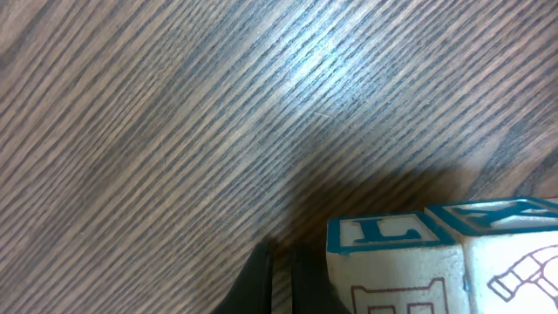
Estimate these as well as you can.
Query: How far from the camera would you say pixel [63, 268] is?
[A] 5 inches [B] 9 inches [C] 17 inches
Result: A
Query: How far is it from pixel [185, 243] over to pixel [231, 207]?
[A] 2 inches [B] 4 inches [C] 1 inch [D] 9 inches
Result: C
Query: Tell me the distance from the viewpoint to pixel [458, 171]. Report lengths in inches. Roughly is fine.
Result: 3 inches
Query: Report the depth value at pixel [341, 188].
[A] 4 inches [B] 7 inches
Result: A
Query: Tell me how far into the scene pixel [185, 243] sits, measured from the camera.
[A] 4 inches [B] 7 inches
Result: A
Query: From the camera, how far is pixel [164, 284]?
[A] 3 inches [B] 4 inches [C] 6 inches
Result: B
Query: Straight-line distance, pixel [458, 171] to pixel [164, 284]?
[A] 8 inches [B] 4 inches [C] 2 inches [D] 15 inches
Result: B
